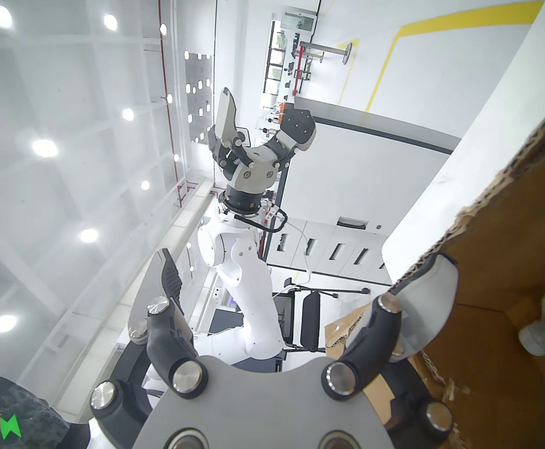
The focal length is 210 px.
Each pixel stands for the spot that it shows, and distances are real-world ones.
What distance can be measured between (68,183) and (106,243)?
129.7 cm

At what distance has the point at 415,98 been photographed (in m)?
1.39

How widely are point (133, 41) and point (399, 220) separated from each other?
513.7cm

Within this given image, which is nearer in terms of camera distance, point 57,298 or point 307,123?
point 307,123

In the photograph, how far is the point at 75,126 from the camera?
2.98m

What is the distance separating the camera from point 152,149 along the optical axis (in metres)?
4.44

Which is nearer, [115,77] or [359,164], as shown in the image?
[359,164]

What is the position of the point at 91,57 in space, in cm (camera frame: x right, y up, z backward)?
(-269.9, 264.2, -286.7)

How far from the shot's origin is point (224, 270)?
39.5 cm

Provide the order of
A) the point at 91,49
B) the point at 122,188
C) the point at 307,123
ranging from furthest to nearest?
the point at 122,188, the point at 91,49, the point at 307,123

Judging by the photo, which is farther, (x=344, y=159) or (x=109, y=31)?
(x=109, y=31)

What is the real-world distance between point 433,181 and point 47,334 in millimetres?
4921

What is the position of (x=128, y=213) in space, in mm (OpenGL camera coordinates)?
(-2875, 294, -4215)

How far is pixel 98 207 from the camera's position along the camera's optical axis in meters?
3.60

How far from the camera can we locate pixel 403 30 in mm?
1577

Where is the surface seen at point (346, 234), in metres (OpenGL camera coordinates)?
(0.347, -0.033, -0.910)

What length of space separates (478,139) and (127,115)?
4.93m

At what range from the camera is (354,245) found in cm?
95.1

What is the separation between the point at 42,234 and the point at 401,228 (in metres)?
4.33

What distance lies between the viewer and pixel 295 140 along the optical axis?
10.89 inches

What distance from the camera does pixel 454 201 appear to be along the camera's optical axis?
13.76 inches

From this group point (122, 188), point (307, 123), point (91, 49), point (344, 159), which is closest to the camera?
point (307, 123)

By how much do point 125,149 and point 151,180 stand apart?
2.845 feet
